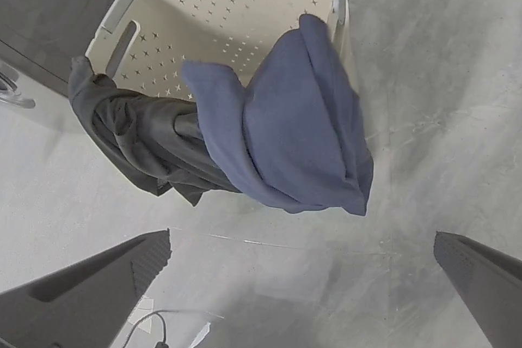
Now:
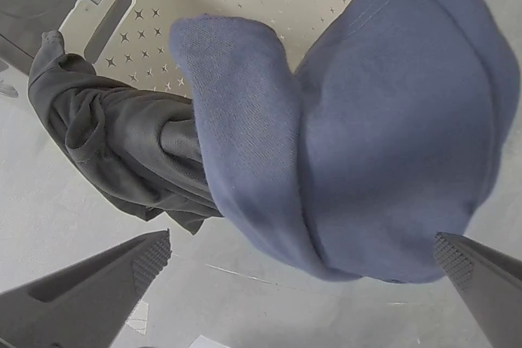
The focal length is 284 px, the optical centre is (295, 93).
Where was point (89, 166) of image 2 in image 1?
[127, 148]
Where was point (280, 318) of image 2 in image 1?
[265, 271]
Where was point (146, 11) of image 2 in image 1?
[148, 35]
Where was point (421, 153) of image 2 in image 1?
[293, 120]
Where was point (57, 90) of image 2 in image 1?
[97, 100]
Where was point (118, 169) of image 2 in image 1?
[144, 150]
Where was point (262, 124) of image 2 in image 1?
[227, 111]
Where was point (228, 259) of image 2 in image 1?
[222, 228]
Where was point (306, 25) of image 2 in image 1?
[273, 39]
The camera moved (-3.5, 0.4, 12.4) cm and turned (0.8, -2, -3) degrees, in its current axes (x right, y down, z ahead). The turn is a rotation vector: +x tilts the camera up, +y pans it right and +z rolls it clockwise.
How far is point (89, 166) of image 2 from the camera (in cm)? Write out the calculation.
Same point in image 1: (127, 148)
Lens distortion: too large to triangulate
Depth: about 17.5 cm
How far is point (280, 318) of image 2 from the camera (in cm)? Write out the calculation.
Same point in image 1: (265, 271)
Lens distortion: too large to triangulate
Depth: about 36.0 cm
